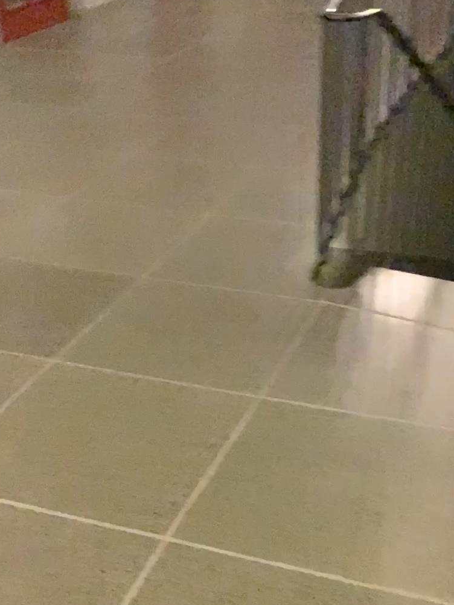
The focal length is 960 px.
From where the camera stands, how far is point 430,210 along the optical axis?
4.12m

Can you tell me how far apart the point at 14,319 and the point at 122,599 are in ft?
4.79

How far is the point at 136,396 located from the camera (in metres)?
2.78

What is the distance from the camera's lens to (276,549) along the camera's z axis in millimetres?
2157

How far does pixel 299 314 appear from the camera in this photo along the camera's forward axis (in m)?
3.24

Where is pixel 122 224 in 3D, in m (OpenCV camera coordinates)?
(-0.43, -0.32, 4.02)

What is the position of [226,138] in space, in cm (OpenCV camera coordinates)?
(0, -84, 503)

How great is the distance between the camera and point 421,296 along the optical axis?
131 inches

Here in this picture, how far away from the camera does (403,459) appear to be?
246cm

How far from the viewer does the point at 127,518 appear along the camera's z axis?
227cm

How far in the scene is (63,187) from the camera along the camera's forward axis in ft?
14.5

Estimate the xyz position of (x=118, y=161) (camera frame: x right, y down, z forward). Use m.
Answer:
(-0.53, -0.69, 4.75)

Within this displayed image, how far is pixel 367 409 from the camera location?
2680 mm
